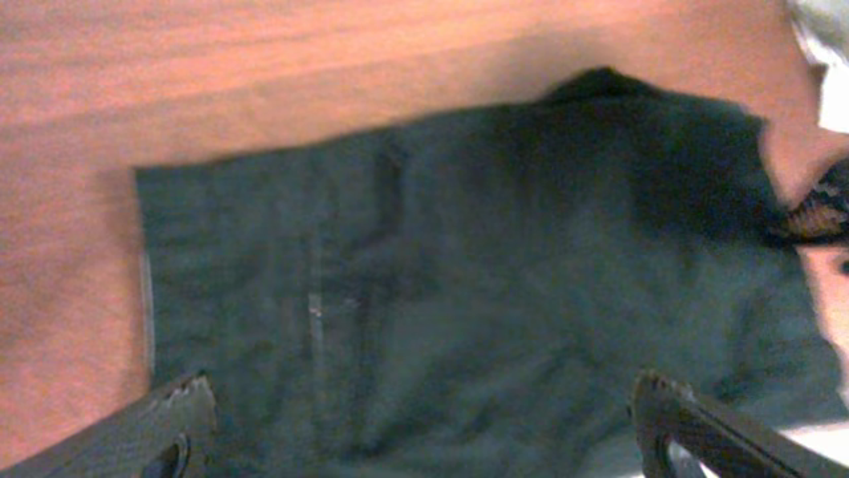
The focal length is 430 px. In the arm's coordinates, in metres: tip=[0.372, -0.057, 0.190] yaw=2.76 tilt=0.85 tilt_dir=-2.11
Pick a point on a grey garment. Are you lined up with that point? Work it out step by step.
Grey garment: at (431, 276)
Where the gripper would land, going straight down: (366, 405)
Error right in the image ~ 0.042 m
Error up in the image ~ 0.090 m
Image right, in the arm's axes = (cos(yaw), sin(yaw)) = (cos(2.76), sin(2.76)) = (-0.928, 0.372)
Image up, in the arm's axes = (-sin(yaw), cos(yaw)) = (-0.372, -0.928)
Move = error right * image right + error up * image up = 0.042 * (-0.928, 0.372) + 0.090 * (-0.372, -0.928) = (-0.072, -0.068) m
New position = tip + move = (0.372, -0.057) + (-0.072, -0.068) = (0.300, -0.125) m
Distance to move = sqrt((-0.072)**2 + (-0.068)**2) = 0.099 m
Lined up (within 0.02 m)? 0.099 >= 0.02, so no
